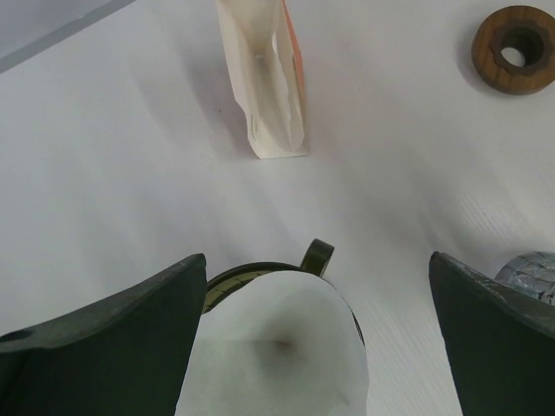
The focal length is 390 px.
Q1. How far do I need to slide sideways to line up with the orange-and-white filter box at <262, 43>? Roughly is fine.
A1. In the left-right direction, the orange-and-white filter box at <262, 43> is displaced from the claw by 6 cm to the left.

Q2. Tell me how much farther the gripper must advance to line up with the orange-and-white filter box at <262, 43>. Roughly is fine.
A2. The approach-axis offset between the TCP and the orange-and-white filter box at <262, 43> is 32 cm.

